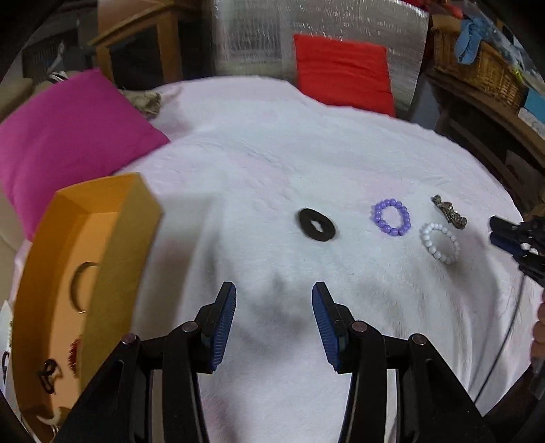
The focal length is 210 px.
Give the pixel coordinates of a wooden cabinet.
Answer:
(136, 44)

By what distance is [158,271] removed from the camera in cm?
18.7

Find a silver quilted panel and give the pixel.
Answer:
[340,30]

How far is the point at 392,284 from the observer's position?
0.179 meters

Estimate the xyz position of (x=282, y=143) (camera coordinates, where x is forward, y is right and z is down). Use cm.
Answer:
(34.6, 1.8, -16.0)

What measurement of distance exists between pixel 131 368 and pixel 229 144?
358 millimetres

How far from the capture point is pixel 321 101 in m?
0.609

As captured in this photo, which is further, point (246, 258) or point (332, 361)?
point (246, 258)

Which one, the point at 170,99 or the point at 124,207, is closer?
the point at 124,207

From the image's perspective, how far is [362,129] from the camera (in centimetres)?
40.1

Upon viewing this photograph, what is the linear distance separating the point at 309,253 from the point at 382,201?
0.132 metres

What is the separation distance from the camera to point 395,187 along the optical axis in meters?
0.264

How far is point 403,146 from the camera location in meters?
0.366

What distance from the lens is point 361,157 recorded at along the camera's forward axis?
0.314 metres

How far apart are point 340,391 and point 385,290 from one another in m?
0.103

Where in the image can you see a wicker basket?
(477, 64)

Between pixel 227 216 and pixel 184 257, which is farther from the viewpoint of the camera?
pixel 227 216

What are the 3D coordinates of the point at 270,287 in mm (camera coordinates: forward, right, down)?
(180, -2, 47)

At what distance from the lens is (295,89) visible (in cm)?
50.4

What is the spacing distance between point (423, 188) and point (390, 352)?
306 mm
